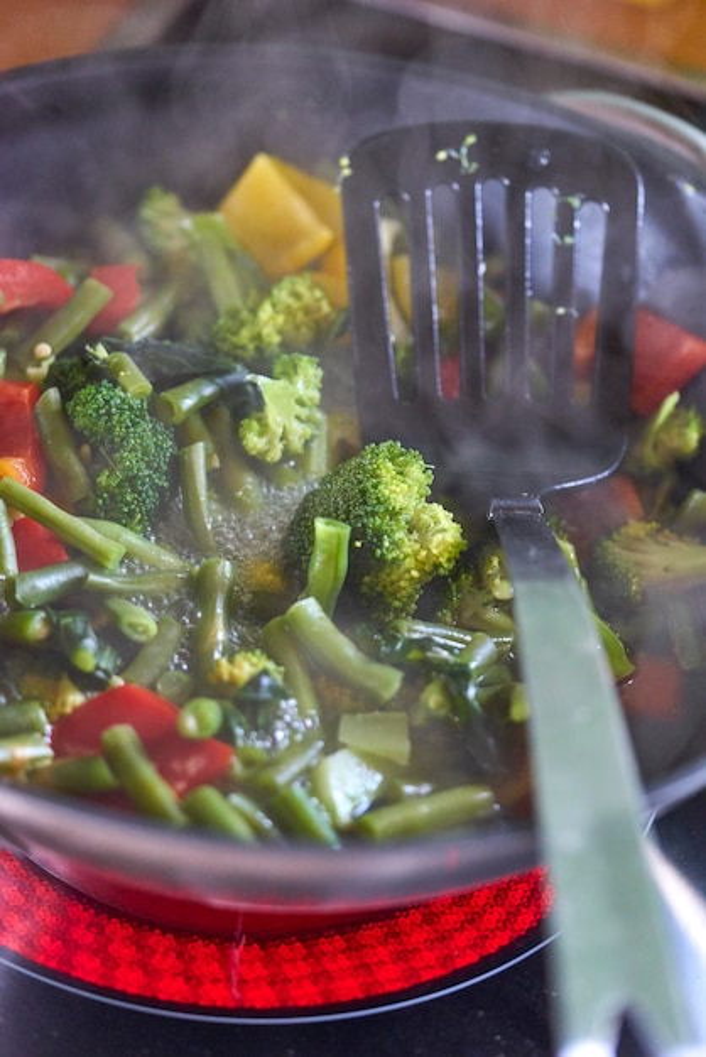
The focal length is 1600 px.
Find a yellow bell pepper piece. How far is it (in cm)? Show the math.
Pixel: (276, 216)
Opposite edges: (247, 168), (304, 265)
Span in pixels = sqrt((304 - 247)^2 + (265 - 168)^2) = 113 px
True span ≈ 3.5 cm
Distance = focal length * true span / span in pixels = 1600 * 3.5 / 113 = 49.6 cm
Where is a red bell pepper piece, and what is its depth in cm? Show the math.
Pixel: (151, 733)
Opposite edges: (61, 716), (230, 762)
Span in pixels = sqrt((230 - 61)^2 + (762 - 716)^2) = 175 px
True span ≈ 3.8 cm
Distance = focal length * true span / span in pixels = 1600 * 3.8 / 175 = 34.7 cm
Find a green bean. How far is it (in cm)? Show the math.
Pixel: (428, 813)
Opposite edges: (353, 831), (494, 797)
Span in pixels = sqrt((494 - 353)^2 + (831 - 797)^2) = 145 px
True span ≈ 3.1 cm
Distance = focal length * true span / span in pixels = 1600 * 3.1 / 145 = 34.2 cm
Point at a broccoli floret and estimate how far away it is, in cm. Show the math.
Pixel: (382, 527)
Opposite edges: (342, 463), (421, 591)
Span in pixels = sqrt((421 - 342)^2 + (591 - 463)^2) = 150 px
True span ≈ 3.7 cm
Distance = focal length * true span / span in pixels = 1600 * 3.7 / 150 = 39.5 cm
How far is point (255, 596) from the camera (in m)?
0.392
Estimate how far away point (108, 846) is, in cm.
29.4
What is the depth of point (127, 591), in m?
0.381
